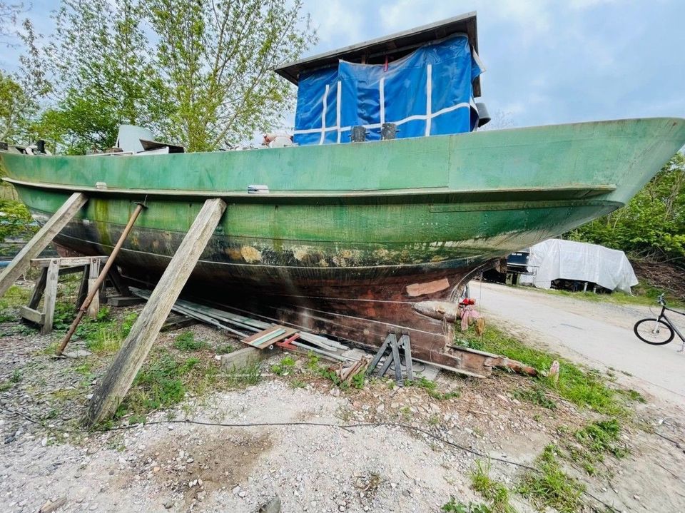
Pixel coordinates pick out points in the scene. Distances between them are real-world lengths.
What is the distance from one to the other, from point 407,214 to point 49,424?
8.74 feet

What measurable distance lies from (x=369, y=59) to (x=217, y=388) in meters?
3.43

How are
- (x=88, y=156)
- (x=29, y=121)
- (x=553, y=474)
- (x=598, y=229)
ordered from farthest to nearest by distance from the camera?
(x=598, y=229) > (x=29, y=121) > (x=88, y=156) > (x=553, y=474)

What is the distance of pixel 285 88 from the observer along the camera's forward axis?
9664mm

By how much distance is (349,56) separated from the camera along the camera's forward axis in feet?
10.0

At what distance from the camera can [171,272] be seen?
7.09 feet

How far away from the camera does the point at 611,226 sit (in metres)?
13.4

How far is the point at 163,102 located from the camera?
28.3ft

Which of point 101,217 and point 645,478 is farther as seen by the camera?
point 101,217

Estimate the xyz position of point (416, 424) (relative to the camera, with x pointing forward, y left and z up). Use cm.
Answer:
(190, -49, -111)

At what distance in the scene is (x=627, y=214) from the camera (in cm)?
1473

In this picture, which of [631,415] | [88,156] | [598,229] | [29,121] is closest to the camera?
[631,415]

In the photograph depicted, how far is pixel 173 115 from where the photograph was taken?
805 cm

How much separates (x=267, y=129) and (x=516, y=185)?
9683mm

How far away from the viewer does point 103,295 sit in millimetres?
3842

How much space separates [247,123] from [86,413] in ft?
32.2

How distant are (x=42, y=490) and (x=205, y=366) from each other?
119 cm

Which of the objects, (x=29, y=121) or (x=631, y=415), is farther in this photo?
(x=29, y=121)

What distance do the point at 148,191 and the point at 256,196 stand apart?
140 cm

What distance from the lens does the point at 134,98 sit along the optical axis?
8.31 m

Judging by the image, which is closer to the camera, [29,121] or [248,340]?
[248,340]

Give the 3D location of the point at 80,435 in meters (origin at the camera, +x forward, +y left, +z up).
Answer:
(1.61, 1.47, -1.00)

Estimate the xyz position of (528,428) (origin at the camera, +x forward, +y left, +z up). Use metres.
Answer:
(1.97, -1.27, -1.18)
